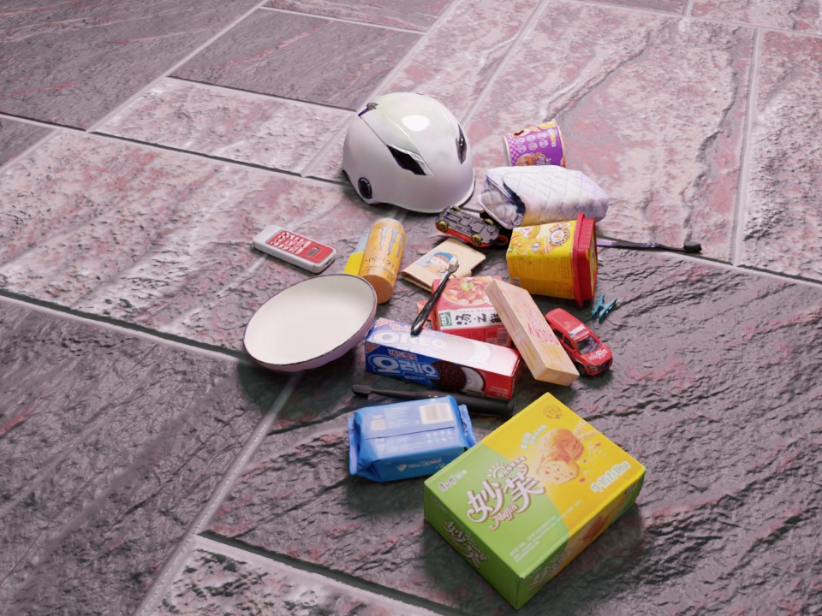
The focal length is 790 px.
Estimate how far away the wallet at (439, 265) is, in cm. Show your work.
Endpoints: (401, 273), (485, 255)
Actual span ≈ 13.4 cm
Apparent span = sqrt((485 - 401)^2 + (273 - 255)^2) = 86 px
Distance = focal length * actual span / apparent span = 790 * 13.4 / 86 = 123.1 cm
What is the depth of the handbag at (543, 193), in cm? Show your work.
Endpoints: (479, 199), (606, 194)
Actual span ≈ 21.1 cm
Apparent span = sqrt((606 - 479)^2 + (199 - 194)^2) = 127 px
Distance = focal length * actual span / apparent span = 790 * 21.1 / 127 = 131.3 cm
